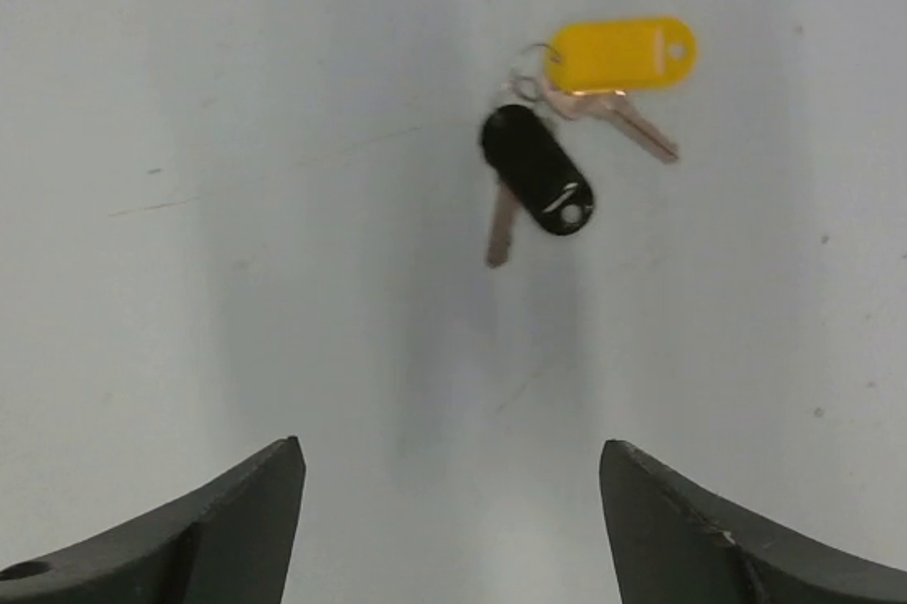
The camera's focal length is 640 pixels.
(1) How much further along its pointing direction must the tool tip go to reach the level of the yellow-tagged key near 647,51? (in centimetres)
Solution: 14.5 centimetres
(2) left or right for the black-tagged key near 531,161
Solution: right
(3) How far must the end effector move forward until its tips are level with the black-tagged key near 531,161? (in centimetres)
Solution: 12.4 centimetres
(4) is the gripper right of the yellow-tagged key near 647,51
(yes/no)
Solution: no
